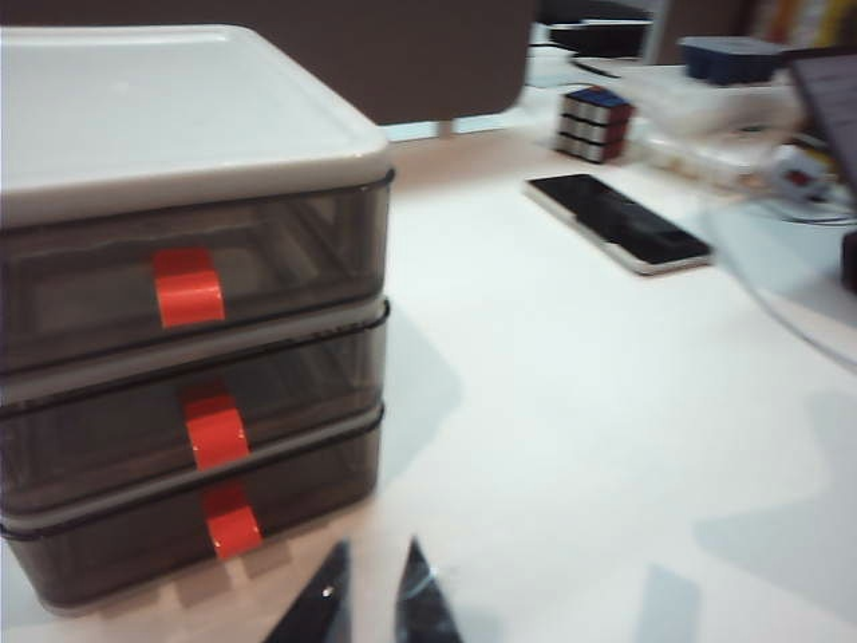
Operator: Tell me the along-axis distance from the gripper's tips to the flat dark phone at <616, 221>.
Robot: The approach-axis offset between the TCP and the flat dark phone at <616, 221> is 413 mm.
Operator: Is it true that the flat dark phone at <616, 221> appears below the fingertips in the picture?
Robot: No.
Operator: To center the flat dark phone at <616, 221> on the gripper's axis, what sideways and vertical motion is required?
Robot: To center the flat dark phone at <616, 221> on the tool axis, the gripper moves 150 mm right and 89 mm down.
